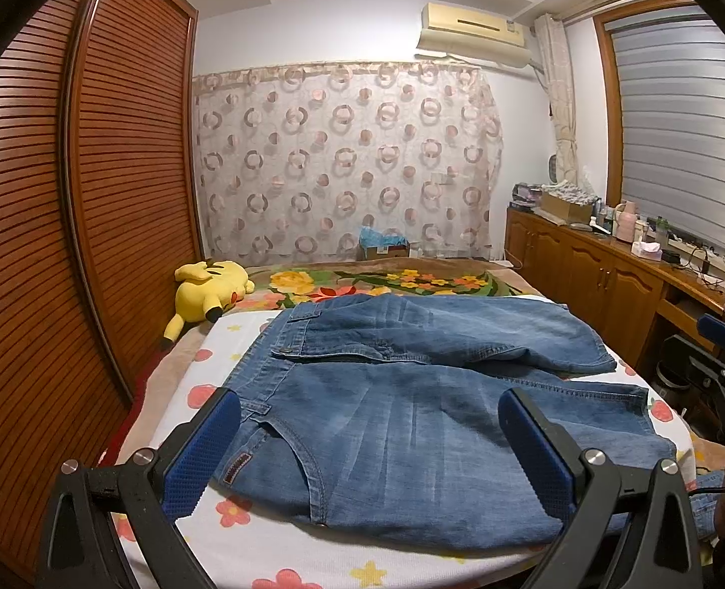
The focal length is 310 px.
**Question:** What's the 3D distance the surface at (407, 559) to the surface at (491, 316)?
A) 0.37 m
B) 0.25 m
**Answer:** A) 0.37 m

**Question:** The surface at (491, 316) vs the surface at (502, 79): is the first one nearer the camera?
A) No
B) Yes
**Answer:** B) Yes

**Question:** What's the depth to the surface at (310, 202)?
A) 1.98 m
B) 1.24 m
**Answer:** A) 1.98 m

**Question:** camera to the surface at (362, 209) longer than camera to the surface at (134, 316)?
A) No
B) Yes
**Answer:** B) Yes

**Question:** Give the depth of the surface at (525, 197) relative to the camera.
A) 3.38 m
B) 1.90 m
C) 1.07 m
**Answer:** B) 1.90 m

